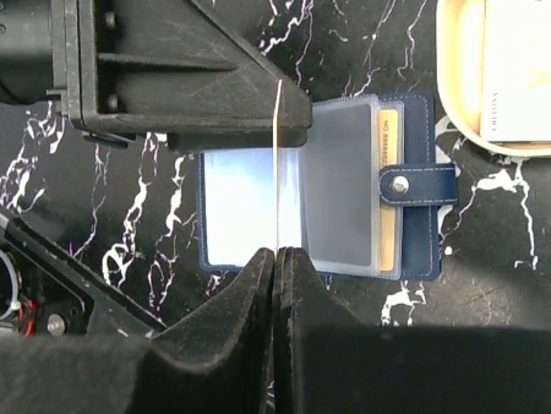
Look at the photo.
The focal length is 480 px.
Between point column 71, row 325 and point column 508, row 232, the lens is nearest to point column 508, row 232.
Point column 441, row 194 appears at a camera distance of 240 mm.
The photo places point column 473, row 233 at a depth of 250 mm.
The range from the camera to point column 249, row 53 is 182 mm.
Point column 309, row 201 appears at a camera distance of 282 mm.
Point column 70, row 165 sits 403 mm from the camera.
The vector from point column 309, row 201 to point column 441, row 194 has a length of 77 mm.
